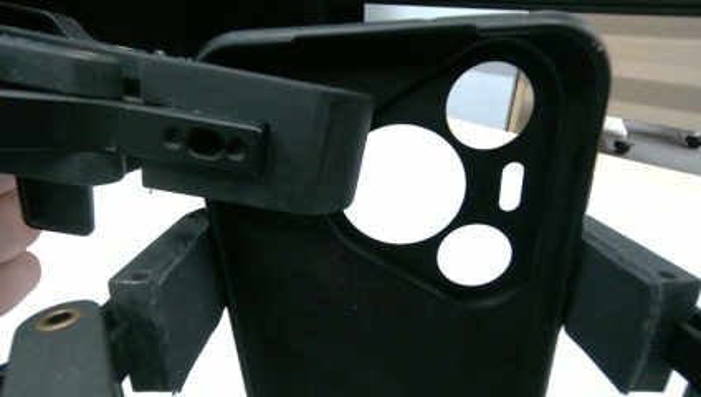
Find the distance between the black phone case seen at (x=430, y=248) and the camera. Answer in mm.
78mm, roughly.
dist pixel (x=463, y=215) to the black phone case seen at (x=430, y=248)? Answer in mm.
About 10mm.
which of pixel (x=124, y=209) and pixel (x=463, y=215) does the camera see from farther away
Probably pixel (x=124, y=209).
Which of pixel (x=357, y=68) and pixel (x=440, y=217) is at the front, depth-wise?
Pixel (x=357, y=68) is nearer.
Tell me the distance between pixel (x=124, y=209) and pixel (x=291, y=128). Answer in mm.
Looks like 368mm.
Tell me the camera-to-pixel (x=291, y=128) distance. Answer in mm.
About 61mm.
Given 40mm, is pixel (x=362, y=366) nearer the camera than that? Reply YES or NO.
NO
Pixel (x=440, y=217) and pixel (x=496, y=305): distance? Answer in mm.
My estimate is 251mm.
